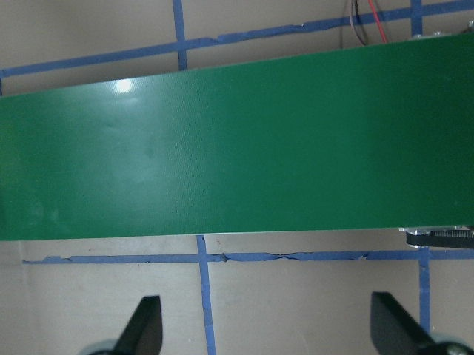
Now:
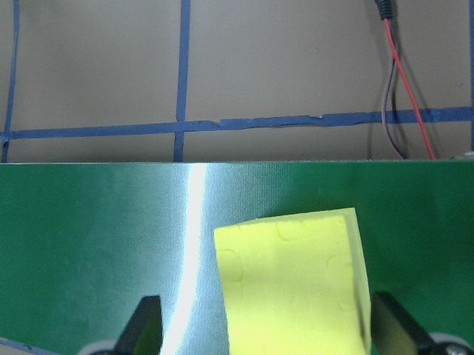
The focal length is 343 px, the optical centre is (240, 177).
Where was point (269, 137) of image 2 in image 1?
[262, 46]
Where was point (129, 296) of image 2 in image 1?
[179, 179]
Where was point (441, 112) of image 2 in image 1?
[390, 13]
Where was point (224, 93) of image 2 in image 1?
[217, 12]
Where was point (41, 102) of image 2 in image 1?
[29, 37]
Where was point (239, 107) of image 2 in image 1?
[233, 23]
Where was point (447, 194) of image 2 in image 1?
[405, 64]
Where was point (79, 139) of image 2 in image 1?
[81, 68]
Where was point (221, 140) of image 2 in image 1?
[221, 53]
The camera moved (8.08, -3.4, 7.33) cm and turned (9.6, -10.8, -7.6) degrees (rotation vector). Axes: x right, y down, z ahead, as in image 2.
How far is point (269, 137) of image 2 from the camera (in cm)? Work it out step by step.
Same point in image 1: (262, 46)
Lens distortion: small
With the camera's turn undone = (262, 46) rotated by (-9.6, 10.8, 7.6) degrees = (339, 113)
Parallax in x = 339 - 269 = 70 px
Pixels from centre = 339 - 240 = 99 px
Depth = (focal length * move right - pixels from centre * move ahead) / parallax = (343 * 8.08 - 99 * 7.33) / 70 = (2771.44 - 725.67) / 70 = 2045.77 / 70 = 29.2 cm
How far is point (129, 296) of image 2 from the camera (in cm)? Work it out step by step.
Same point in image 1: (179, 179)
Lens distortion: small
With the camera's turn undone = (179, 179) rotated by (-9.6, 10.8, 7.6) degrees = (240, 233)
Parallax in x = 240 - 129 = 111 px
Pixels from centre = 240 - 240 = 0 px
Depth = (focal length * move right - pixels from centre * move ahead) / parallax = (343 * 8.08 - 0 * 7.33) / 111 = (2771.44 - 0) / 111 = 2771.44 / 111 = 25.0 cm
